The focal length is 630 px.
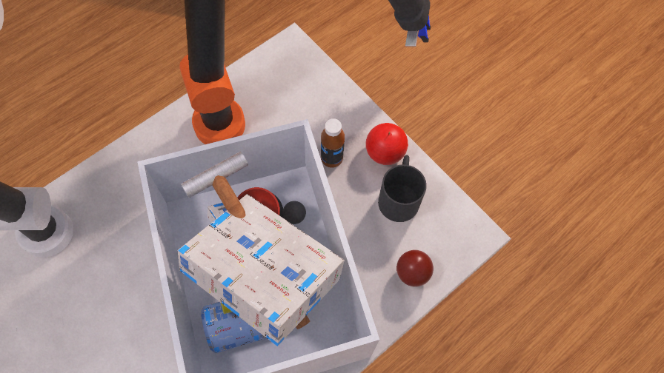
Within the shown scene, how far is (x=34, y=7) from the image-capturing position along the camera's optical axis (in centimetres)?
233.9

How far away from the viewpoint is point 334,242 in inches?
43.61

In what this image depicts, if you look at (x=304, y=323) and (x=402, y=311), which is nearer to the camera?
(x=304, y=323)

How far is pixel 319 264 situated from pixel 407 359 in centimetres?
99.1

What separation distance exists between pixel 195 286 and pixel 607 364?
1.321 metres

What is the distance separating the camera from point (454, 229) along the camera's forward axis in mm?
1207

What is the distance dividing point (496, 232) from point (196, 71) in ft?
2.074

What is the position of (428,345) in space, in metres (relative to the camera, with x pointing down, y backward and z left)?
(0.475, -1.865, -0.287)

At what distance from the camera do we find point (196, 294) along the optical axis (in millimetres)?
1143

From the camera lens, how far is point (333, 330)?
1.121m

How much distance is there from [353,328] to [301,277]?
227 millimetres

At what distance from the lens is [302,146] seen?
1173 mm

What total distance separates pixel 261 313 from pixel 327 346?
0.826 ft

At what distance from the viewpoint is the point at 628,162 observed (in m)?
2.125

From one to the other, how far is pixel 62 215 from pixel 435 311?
3.769ft

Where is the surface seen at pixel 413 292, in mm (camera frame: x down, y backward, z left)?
(196, -1155, -151)

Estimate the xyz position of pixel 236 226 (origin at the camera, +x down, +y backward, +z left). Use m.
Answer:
(0.064, -0.998, 0.152)

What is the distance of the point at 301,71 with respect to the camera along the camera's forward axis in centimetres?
134.6

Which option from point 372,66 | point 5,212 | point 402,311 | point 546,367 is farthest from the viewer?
point 372,66

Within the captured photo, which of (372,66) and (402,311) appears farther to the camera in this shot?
(372,66)

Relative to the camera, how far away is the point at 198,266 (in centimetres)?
94.3

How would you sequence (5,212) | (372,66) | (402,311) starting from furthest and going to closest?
(372,66)
(402,311)
(5,212)

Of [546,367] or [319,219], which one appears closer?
[319,219]
